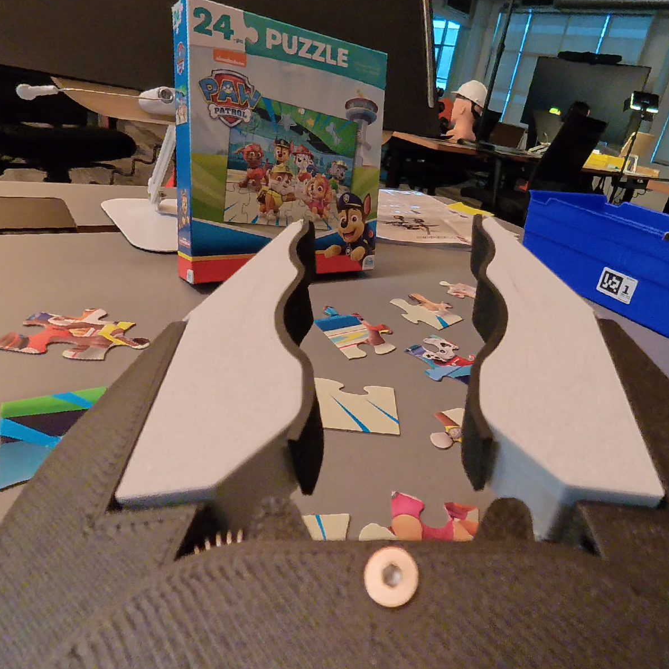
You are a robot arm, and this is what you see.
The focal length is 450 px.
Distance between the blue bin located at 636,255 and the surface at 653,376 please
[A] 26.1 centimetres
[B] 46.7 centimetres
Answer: [B] 46.7 centimetres
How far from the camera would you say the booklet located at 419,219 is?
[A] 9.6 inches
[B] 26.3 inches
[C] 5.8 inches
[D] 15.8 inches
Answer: [B] 26.3 inches
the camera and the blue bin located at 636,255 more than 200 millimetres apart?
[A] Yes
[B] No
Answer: [A] Yes
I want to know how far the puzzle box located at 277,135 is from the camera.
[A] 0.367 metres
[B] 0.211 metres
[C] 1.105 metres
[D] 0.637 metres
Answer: [A] 0.367 metres
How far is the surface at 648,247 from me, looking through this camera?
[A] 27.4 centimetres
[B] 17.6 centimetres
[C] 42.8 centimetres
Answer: [C] 42.8 centimetres
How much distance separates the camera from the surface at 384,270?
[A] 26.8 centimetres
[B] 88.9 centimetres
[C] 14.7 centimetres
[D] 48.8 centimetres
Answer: [D] 48.8 centimetres
